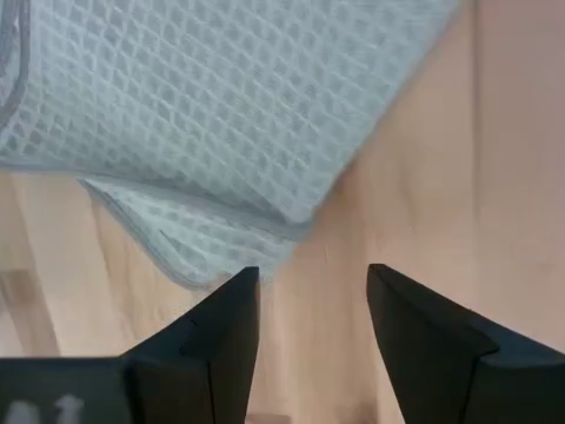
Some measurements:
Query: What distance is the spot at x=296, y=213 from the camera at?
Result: ~16.2 cm
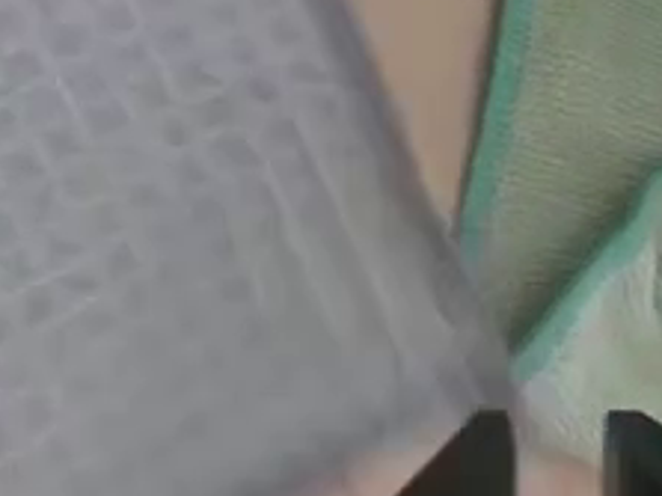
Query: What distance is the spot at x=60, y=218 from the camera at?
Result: ~16.8 cm
